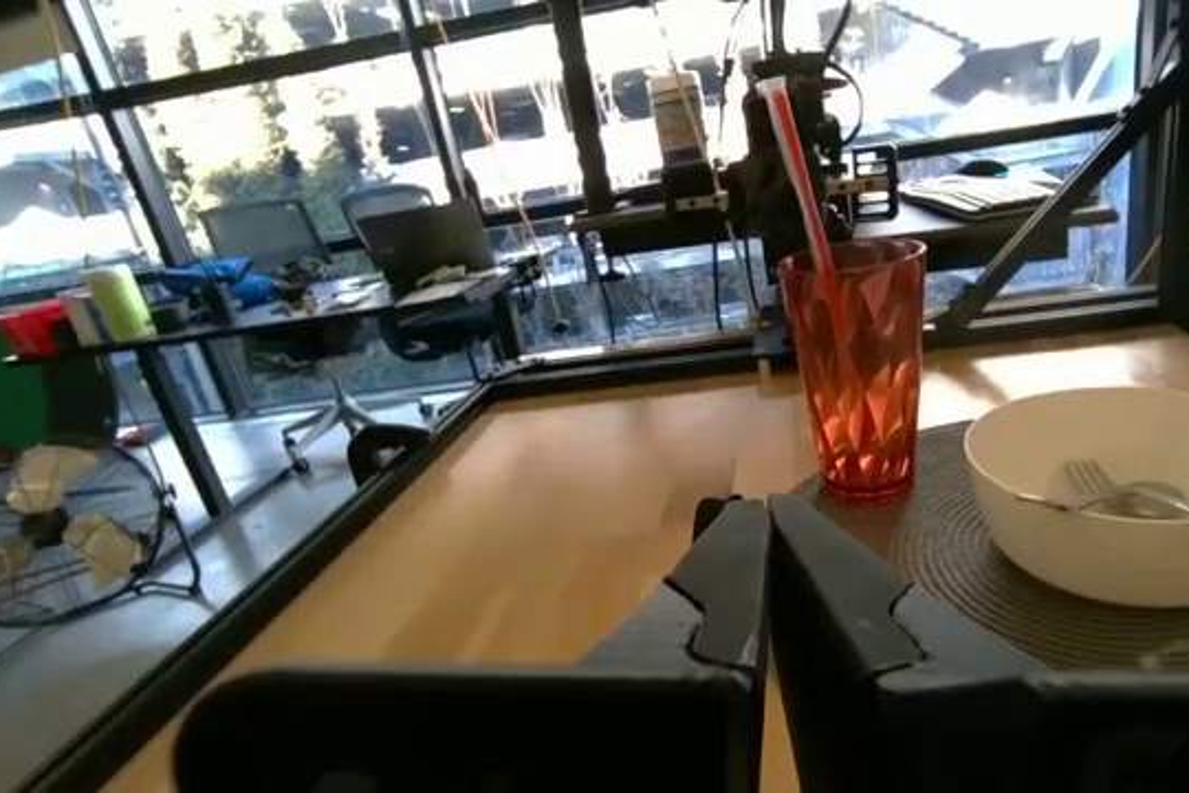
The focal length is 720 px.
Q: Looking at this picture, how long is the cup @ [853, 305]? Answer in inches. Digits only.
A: 6.7
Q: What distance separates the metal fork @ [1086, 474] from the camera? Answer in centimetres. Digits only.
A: 43.6
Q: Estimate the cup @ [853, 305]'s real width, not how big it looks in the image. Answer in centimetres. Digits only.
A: 7.5
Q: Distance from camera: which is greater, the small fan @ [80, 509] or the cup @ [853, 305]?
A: small fan
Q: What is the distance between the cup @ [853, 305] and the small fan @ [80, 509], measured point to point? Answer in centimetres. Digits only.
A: 287.5
